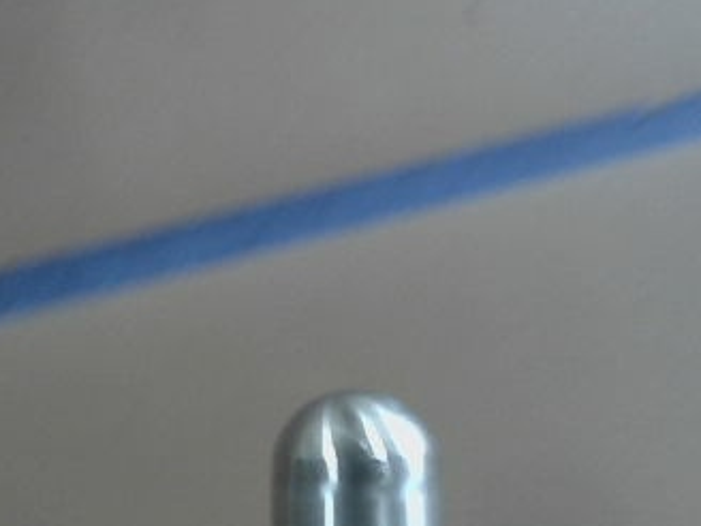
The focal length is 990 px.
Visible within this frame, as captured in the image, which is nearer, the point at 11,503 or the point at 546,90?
the point at 11,503

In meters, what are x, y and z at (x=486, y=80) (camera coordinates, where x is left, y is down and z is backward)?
(-0.028, -0.038, -0.210)

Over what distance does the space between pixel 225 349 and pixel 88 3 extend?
0.251 feet

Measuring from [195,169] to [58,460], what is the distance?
6.4cm

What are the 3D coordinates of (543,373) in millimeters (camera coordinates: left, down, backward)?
(-39, 22, -203)

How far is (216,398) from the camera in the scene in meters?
0.195

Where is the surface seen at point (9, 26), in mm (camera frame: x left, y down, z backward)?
(69, -48, -200)

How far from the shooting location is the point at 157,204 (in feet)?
0.652

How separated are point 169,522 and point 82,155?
0.075 m

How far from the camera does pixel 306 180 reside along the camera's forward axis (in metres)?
0.203

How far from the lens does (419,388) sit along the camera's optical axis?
200 millimetres

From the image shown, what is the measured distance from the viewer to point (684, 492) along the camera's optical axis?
20.3cm

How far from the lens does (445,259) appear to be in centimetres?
20.4

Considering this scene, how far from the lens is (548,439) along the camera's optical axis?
0.201 meters

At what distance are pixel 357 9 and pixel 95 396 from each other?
96 mm

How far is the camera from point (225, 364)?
196 mm

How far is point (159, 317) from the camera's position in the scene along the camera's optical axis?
196 millimetres

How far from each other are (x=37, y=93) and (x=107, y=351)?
0.179ft
